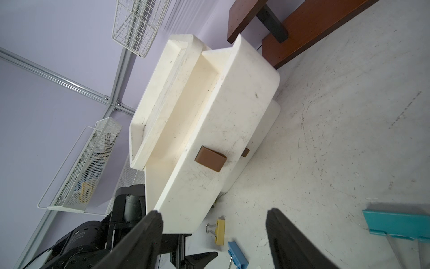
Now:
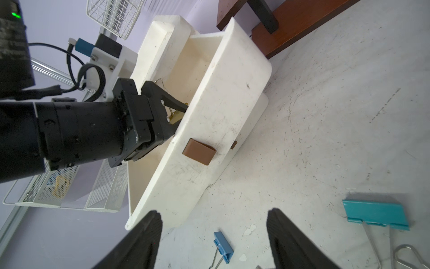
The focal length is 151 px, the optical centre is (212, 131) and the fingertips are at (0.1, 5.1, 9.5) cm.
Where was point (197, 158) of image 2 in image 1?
[209, 165]
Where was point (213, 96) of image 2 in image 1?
[223, 106]
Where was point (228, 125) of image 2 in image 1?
[238, 133]
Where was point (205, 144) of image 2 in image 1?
[216, 152]
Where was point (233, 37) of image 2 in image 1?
[241, 52]
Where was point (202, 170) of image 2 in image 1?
[214, 177]
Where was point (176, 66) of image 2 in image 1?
[190, 80]
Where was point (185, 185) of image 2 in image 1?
[197, 191]
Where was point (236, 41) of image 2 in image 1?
[243, 55]
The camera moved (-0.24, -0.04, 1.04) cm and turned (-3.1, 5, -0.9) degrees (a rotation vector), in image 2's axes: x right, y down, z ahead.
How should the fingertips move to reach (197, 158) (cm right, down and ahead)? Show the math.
Same point in image 1: (209, 165)
Lens distortion: small
Without the rotation = (209, 165) rotated by (3.1, -5, 0.9) degrees = (195, 157)
Shift in x = 195 − 197 = -2 px, too small to triangulate
Estimated depth ≈ 17.5 cm
Right of the camera ≈ -1.7 cm
Down from the camera ≈ 2.9 cm
Offset = (right, down, depth) − fingertips = (-1.7, 2.9, 17.5) − (0.1, 5.1, 9.5) = (-1.8, -2.2, 8.0) cm
Between the fingers? no
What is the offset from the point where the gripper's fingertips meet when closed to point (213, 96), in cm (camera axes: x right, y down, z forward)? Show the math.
Same point in image 1: (223, 106)
Lens distortion: small
Without the rotation = (223, 106) rotated by (3.1, -5, 0.9) degrees = (210, 98)
Shift in x = 210 − 213 = -3 px, too small to triangulate
Estimated depth ≈ 16.4 cm
Right of the camera ≈ 0.1 cm
Down from the camera ≈ -3.6 cm
Offset = (right, down, depth) − fingertips = (0.1, -3.6, 16.4) − (0.1, 5.1, 9.5) = (0.0, -8.7, 6.9) cm
Between the fingers? no
